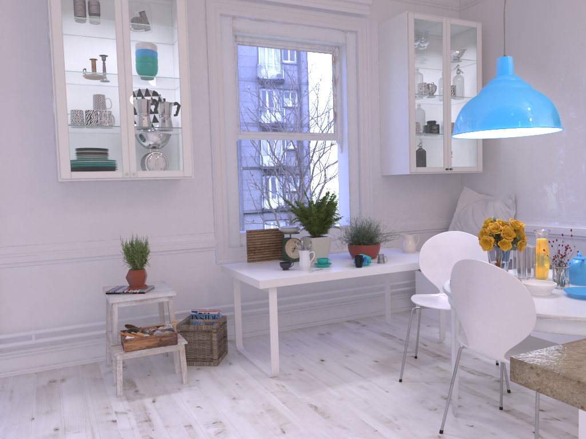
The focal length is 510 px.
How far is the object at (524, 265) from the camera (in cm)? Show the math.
Endpoints: (527, 245), (526, 279)
Real size: about 18.1 cm
Apparent size = sqrt((527 - 526)^2 + (279 - 245)^2) = 34 px
Distance = focal length * real size / apparent size = 510 * 18.1 / 34 = 271.5 cm
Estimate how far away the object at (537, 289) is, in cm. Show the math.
Endpoints: (522, 283), (557, 284)
Real size: about 15.8 cm
Apparent size = sqrt((557 - 522)^2 + (284 - 283)^2) = 35 px
Distance = focal length * real size / apparent size = 510 * 15.8 / 35 = 230.2 cm
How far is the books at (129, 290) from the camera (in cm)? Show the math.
Endpoints: (106, 290), (151, 289)
Real size: about 28.6 cm
Apparent size = sqrt((151 - 106)^2 + (290 - 289)^2) = 45 px
Distance = focal length * real size / apparent size = 510 * 28.6 / 45 = 324.1 cm
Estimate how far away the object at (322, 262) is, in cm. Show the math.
Endpoints: (314, 263), (331, 263)
Real size: about 11.5 cm
Apparent size = 331 - 314 = 17 px
Distance = focal length * real size / apparent size = 510 * 11.5 / 17 = 345.0 cm
